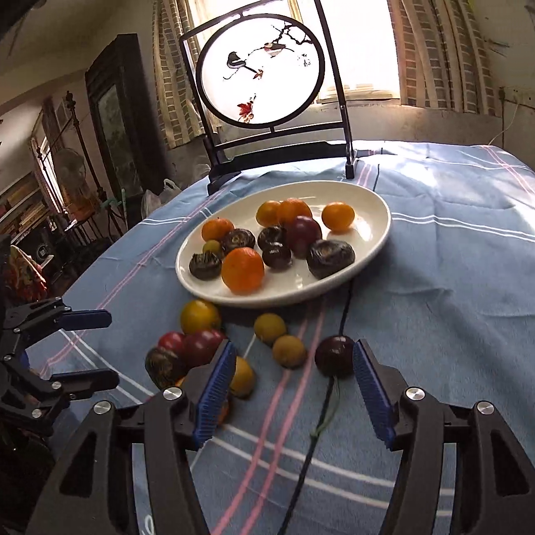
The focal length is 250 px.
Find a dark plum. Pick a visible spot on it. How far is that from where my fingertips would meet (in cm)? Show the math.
Where the fingertips would meet: pixel (297, 350), depth ≈ 12.9 cm
Dark plum: pixel (335, 355), depth ≈ 15.6 cm
Forward = object depth − fingertip depth = 15.6 − 12.9 = 2.7 cm
Right of the fingertips ≈ 2.5 cm
Down from the fingertips ≈ 1.2 cm
Straight-line distance = √(forward² + right² + down²) = √(2.7² + 2.5² + 1.2²) = 3.9 cm
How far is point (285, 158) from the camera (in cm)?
54.5
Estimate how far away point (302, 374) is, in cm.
17.3
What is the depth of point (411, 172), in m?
0.430
